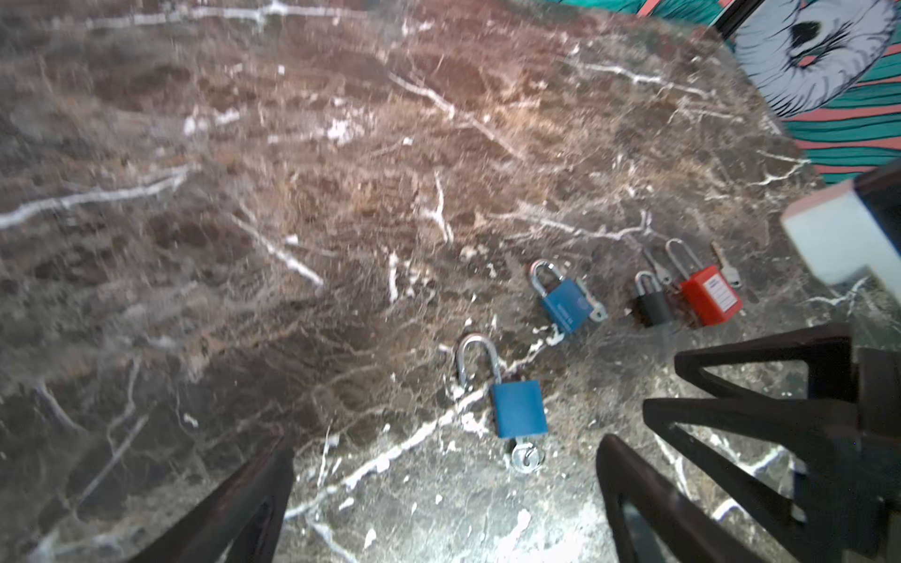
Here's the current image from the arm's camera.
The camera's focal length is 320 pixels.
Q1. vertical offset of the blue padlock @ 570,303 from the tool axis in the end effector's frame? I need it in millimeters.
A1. 56 mm down

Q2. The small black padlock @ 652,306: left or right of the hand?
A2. Right

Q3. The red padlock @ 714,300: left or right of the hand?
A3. Right

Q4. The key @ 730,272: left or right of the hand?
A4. Right

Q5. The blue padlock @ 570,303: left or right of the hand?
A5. Right

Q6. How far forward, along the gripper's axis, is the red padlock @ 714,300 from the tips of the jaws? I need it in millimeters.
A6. 197 mm

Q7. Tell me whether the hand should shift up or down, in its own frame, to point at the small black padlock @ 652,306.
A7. Down

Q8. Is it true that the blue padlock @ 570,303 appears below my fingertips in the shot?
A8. No

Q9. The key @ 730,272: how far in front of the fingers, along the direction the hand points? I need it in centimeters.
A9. 24.9 cm

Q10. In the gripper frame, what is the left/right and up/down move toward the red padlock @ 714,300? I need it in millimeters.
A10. 269 mm right / 72 mm down

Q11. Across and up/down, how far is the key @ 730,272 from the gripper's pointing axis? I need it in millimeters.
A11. 328 mm right / 71 mm down

